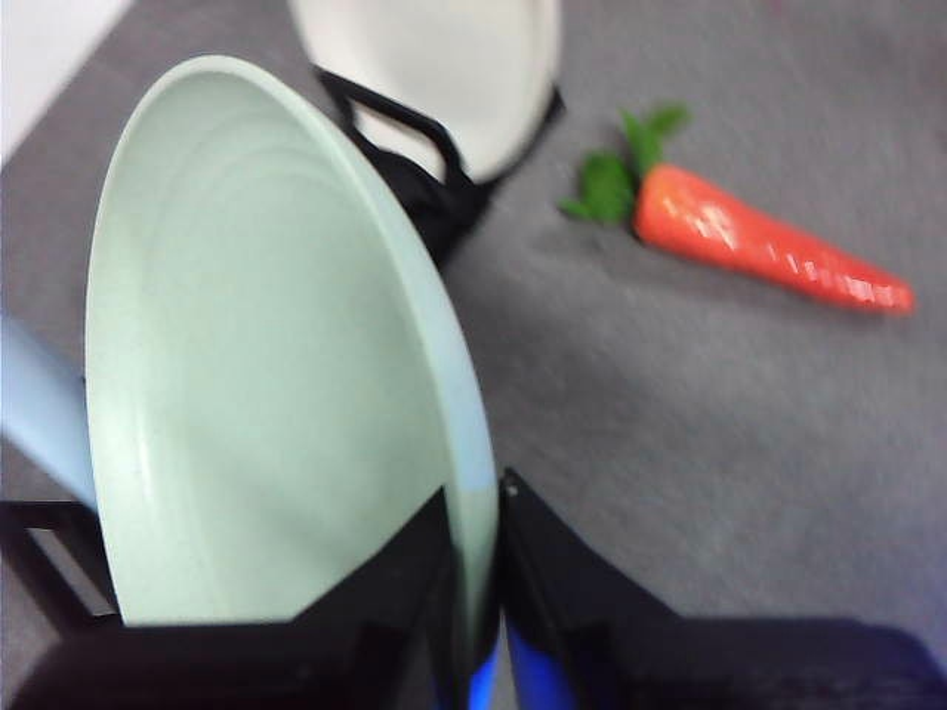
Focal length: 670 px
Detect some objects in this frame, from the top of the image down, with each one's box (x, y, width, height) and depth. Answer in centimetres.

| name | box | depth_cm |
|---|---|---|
| white plate | [289, 0, 272, 182] | 38.0 |
| orange toy carrot | [561, 106, 353, 208] | 35.7 |

